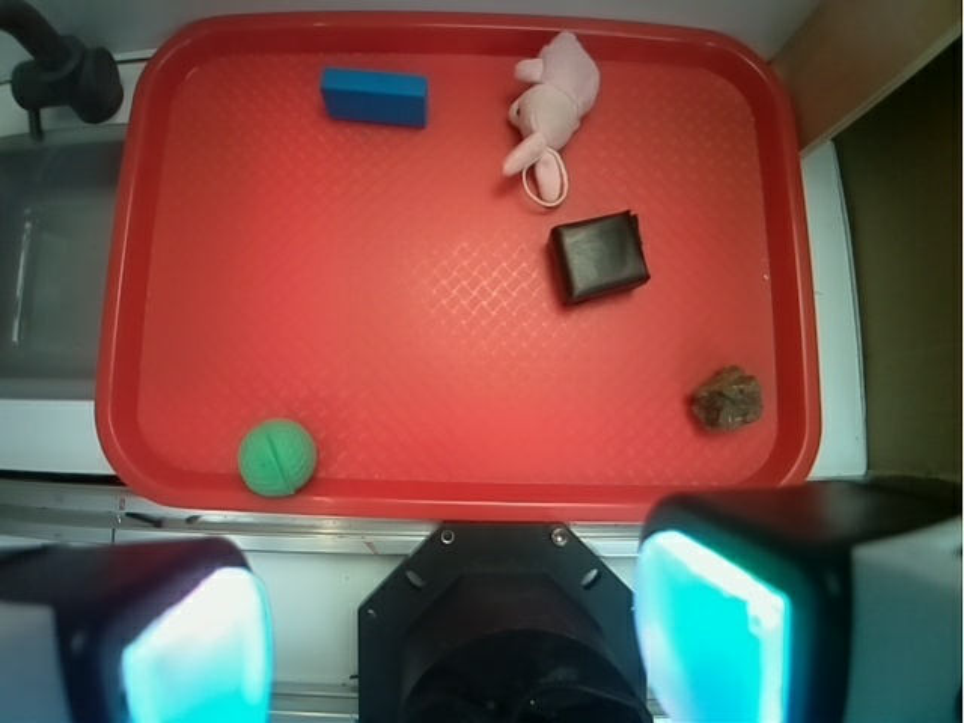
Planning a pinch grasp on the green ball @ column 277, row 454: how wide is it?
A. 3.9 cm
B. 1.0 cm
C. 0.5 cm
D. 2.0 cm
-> A. 3.9 cm
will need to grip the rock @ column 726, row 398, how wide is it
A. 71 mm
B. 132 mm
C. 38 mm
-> C. 38 mm
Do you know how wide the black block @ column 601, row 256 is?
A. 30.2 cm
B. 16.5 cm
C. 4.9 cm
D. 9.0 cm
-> C. 4.9 cm
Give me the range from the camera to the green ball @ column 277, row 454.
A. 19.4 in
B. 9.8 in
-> B. 9.8 in
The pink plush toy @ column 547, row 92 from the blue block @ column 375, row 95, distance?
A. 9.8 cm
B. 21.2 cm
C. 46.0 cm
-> A. 9.8 cm
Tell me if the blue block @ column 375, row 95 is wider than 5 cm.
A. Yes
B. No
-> B. No
